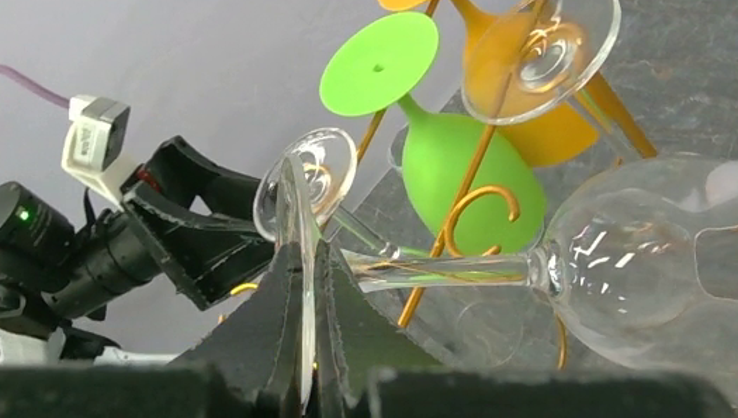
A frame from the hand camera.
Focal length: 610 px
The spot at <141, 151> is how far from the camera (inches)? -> 31.3 inches from the camera.
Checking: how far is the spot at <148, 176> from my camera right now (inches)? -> It's about 17.1 inches away.
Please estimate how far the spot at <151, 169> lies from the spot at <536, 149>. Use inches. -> Straight line: 10.9 inches.
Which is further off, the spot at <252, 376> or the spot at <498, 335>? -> My answer is the spot at <498, 335>.
